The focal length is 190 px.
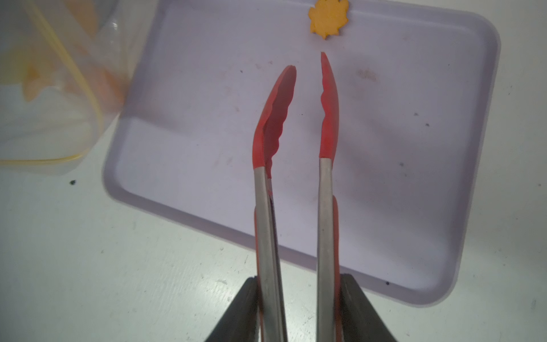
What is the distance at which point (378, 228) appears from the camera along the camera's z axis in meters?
0.18

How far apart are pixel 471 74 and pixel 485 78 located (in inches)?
0.51

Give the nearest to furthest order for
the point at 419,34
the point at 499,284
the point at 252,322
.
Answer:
the point at 252,322
the point at 499,284
the point at 419,34

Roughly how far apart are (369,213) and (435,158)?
8.1cm

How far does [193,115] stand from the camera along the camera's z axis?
225 millimetres

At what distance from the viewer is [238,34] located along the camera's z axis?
9.01 inches

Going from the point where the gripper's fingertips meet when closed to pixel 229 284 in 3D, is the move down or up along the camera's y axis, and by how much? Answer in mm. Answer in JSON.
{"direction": "down", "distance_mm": 53}

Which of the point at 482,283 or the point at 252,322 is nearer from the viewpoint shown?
the point at 252,322

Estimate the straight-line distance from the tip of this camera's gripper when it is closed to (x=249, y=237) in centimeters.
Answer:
11.3

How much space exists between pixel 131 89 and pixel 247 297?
0.922ft

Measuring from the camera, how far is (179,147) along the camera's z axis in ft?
0.73

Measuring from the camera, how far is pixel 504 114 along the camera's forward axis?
183mm

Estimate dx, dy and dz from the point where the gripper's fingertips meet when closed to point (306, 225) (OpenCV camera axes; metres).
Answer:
(0.019, -0.004, 0.099)

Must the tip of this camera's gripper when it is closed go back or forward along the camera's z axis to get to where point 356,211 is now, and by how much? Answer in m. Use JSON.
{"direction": "forward", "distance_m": 0.095}

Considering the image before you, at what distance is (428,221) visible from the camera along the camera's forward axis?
18.0 centimetres

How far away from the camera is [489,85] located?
18.6cm

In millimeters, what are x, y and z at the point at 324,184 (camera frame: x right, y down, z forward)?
(20, 4, 94)

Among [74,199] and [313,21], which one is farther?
[74,199]

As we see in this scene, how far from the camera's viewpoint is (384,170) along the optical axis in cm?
19.1

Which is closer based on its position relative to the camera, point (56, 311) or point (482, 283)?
point (482, 283)

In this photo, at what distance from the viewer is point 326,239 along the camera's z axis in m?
0.09

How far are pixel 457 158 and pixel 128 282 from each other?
36.4 centimetres

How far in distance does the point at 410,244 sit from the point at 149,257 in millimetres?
273

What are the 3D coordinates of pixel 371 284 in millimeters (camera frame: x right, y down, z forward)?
(83, 94, 180)

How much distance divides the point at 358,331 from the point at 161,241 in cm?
22.1

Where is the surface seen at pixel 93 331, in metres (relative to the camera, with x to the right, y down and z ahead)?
(-0.211, 0.159, 0.212)

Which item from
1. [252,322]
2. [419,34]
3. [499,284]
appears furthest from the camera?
[419,34]
